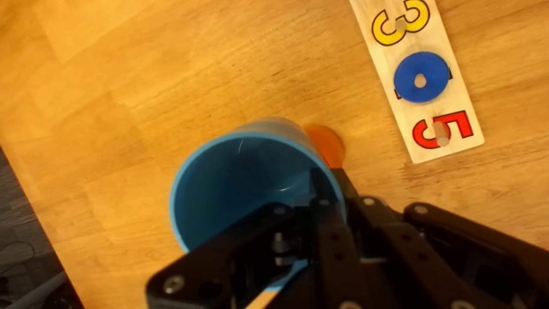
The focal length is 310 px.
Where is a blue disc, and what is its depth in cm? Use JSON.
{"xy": [423, 62], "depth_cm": 23.4}
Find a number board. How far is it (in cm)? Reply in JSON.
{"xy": [403, 30], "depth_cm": 24.1}
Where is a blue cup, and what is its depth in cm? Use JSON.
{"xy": [245, 172], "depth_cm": 21.2}
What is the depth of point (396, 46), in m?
0.246
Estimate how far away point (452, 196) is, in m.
0.274
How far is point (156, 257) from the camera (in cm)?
44.8
